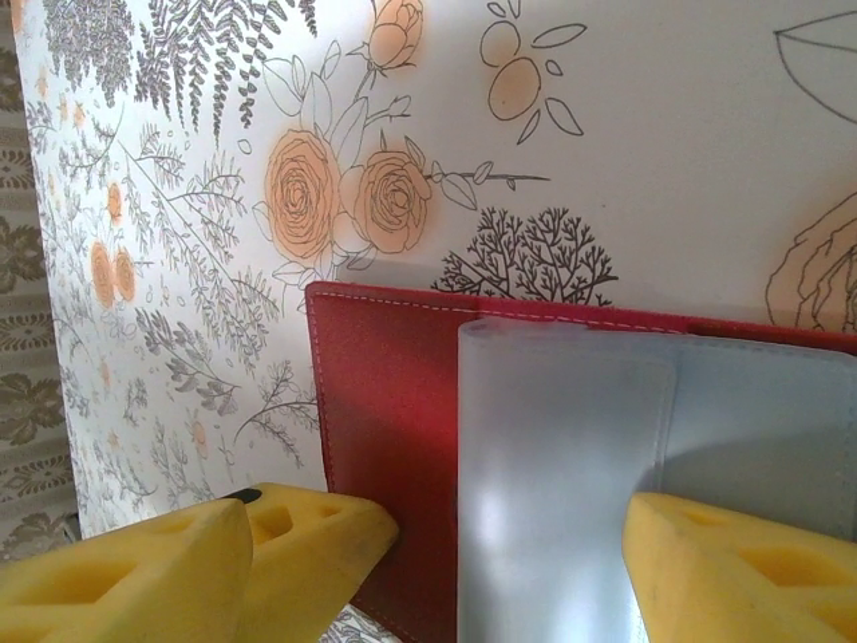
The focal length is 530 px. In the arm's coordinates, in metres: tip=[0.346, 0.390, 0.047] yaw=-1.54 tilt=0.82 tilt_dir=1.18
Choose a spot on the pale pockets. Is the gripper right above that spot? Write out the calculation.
Pale pockets: pixel (563, 429)
Spot straight below the gripper: (508, 482)
Gap right in the picture: about 0.011 m
Gap up in the picture: about 0.014 m
Picture right, in the arm's axes = (cos(yaw), sin(yaw)) = (cos(-1.54), sin(-1.54)) = (0.031, -1.000)
Picture up, in the arm's axes = (-sin(yaw), cos(yaw)) = (1.000, 0.031)
Move = gap right * picture right + gap up * picture up = 0.011 * (0.031, -1.000) + 0.014 * (1.000, 0.031) = (0.014, -0.011) m
Target = tip + move = (0.346, 0.390) + (0.014, -0.011) = (0.360, 0.379) m
Distance to move = sqrt(0.014^2 + (-0.011)^2) = 0.018 m
Lined up (within 0.02 m)? 0.018 < 0.02, so yes
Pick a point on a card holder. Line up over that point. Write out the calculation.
Card holder: pixel (382, 402)
Spot straight below the gripper: (508, 482)
Gap right in the picture: about -0.044 m
Gap up in the picture: about 0.008 m
Picture right, in the arm's axes = (cos(yaw), sin(yaw)) = (cos(-1.54), sin(-1.54)) = (0.031, -1.000)
Picture up, in the arm's axes = (-sin(yaw), cos(yaw)) = (1.000, 0.031)
Move = gap right * picture right + gap up * picture up = -0.044 * (0.031, -1.000) + 0.008 * (1.000, 0.031) = (0.007, 0.044) m
Target = tip + move = (0.346, 0.390) + (0.007, 0.044) = (0.353, 0.434) m
Distance to move = sqrt(0.007^2 + 0.044^2) = 0.045 m
Already lined up (within 0.02 m)? 0.045 >= 0.02, so no
